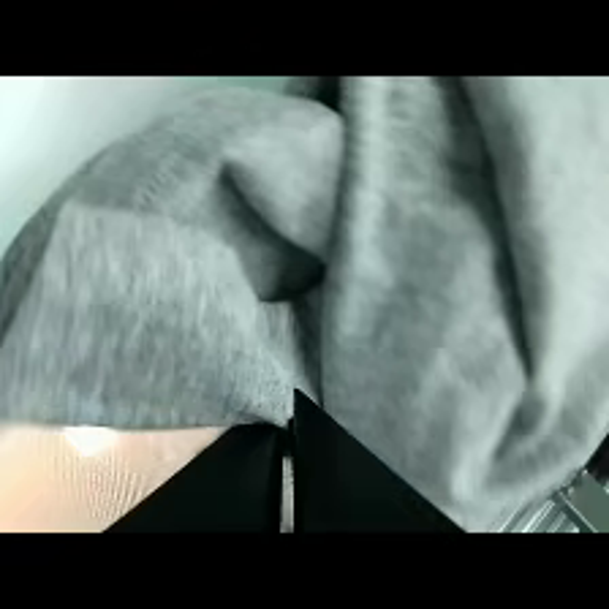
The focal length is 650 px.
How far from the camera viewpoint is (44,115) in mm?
131

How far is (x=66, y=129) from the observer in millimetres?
135

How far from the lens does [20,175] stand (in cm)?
13.2
